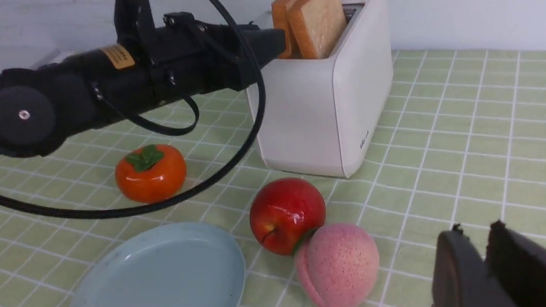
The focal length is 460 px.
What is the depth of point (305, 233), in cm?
44.5
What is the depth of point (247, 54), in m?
0.373
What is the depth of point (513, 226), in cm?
47.8
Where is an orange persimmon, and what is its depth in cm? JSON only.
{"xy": [150, 172], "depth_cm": 57.9}
